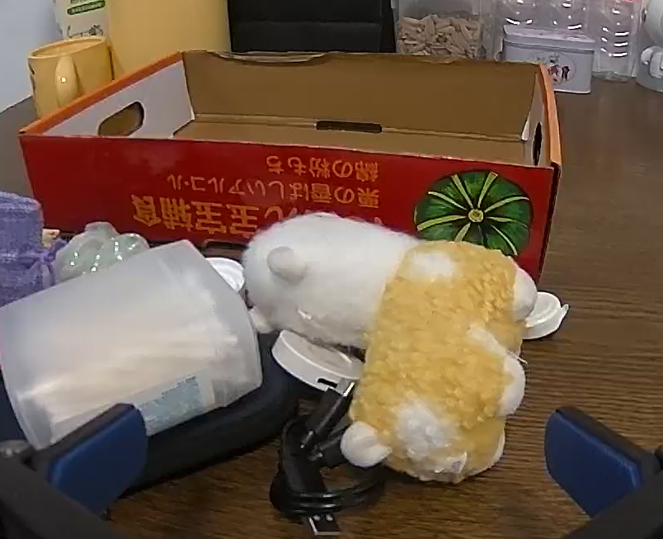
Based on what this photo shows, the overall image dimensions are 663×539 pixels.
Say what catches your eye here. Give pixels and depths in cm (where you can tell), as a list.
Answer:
- black USB cable [317,470]
- dark blue case [213,429]: 20.9 cm
- empty red cardboard box [263,190]: 32.4 cm

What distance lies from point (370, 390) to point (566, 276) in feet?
0.575

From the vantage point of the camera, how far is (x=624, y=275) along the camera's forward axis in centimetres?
32.0

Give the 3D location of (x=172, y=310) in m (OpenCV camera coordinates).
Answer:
(-0.052, 0.013, 0.195)

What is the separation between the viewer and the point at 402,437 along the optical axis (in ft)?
0.610

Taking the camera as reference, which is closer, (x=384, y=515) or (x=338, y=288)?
(x=384, y=515)

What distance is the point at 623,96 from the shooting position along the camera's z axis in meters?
0.635

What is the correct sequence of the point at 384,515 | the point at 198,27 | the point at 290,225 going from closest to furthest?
the point at 384,515 < the point at 290,225 < the point at 198,27

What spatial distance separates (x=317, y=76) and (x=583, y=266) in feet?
0.958

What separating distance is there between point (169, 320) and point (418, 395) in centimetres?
8.2

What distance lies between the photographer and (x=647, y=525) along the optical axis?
0.066m

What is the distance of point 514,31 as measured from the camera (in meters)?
0.639

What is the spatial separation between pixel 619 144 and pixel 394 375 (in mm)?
409

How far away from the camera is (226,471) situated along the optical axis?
0.220m

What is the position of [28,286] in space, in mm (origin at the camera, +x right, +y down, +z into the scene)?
(-125, 7, 232)

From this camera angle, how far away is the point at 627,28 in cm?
65.5

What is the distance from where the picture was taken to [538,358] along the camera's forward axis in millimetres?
266
